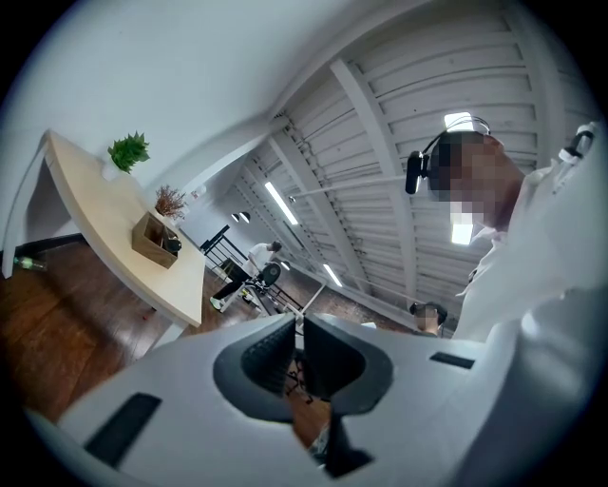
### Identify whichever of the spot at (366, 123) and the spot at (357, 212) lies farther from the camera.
the spot at (357, 212)

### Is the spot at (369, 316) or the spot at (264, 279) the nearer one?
the spot at (264, 279)

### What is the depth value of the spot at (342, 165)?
approximately 6.9 ft

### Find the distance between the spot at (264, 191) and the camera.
approximately 14.1 ft

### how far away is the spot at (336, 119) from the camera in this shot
approximately 5.1 ft

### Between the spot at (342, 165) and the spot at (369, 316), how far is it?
approximately 14.7 ft

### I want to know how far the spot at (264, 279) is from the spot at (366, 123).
approximately 8.5 ft

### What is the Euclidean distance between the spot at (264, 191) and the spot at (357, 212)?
approximately 9.7 ft

